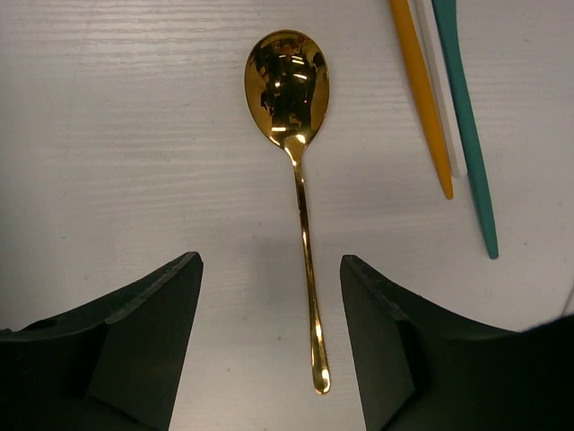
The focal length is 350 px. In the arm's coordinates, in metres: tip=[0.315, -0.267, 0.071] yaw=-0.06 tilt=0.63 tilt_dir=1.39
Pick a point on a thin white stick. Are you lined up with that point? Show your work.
Thin white stick: pixel (429, 30)
Spot straight below the gripper: (266, 228)
Offset right in the image ≈ 0.079 m
Offset up in the image ≈ 0.100 m
Image right, in the arm's axes = (cos(yaw), sin(yaw)) = (cos(-0.06), sin(-0.06)) = (0.998, -0.060)
Image up, in the arm's axes = (-sin(yaw), cos(yaw)) = (0.060, 0.998)
Move = offset right * image right + offset up * image up = 0.079 * (0.998, -0.060) + 0.100 * (0.060, 0.998) = (0.085, 0.095) m
Target = tip + move = (0.315, -0.267) + (0.085, 0.095) = (0.400, -0.172) m
Length of the move = sqrt(0.085^2 + 0.095^2) = 0.127 m
Lined up (within 0.02 m)? 0.127 >= 0.02, so no
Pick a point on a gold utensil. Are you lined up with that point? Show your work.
Gold utensil: pixel (285, 67)
Spot straight below the gripper: (266, 228)
Offset right in the image ≈ 0.008 m
Offset up in the image ≈ 0.080 m
Image right, in the arm's axes = (cos(yaw), sin(yaw)) = (cos(-0.06), sin(-0.06)) = (0.998, -0.060)
Image up, in the arm's axes = (-sin(yaw), cos(yaw)) = (0.060, 0.998)
Move = offset right * image right + offset up * image up = 0.008 * (0.998, -0.060) + 0.080 * (0.060, 0.998) = (0.013, 0.079) m
Target = tip + move = (0.315, -0.267) + (0.013, 0.079) = (0.328, -0.188) m
Length of the move = sqrt(0.013^2 + 0.079^2) = 0.080 m
Lined up (within 0.02 m)? 0.080 >= 0.02, so no
